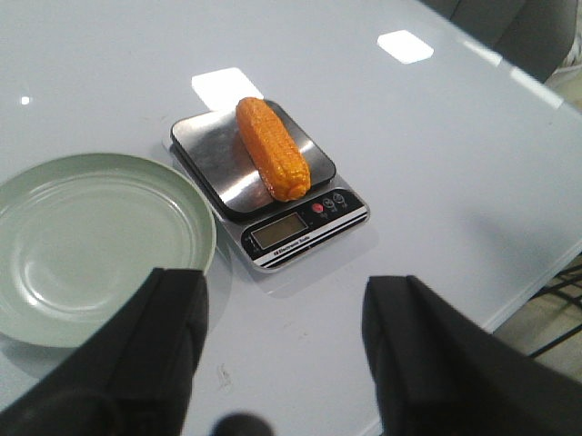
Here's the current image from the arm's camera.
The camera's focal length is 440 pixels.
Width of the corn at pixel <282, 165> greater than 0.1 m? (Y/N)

N.

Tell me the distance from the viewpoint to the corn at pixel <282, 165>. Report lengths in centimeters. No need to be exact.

41 cm.

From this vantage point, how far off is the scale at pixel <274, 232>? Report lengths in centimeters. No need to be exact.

42 cm.

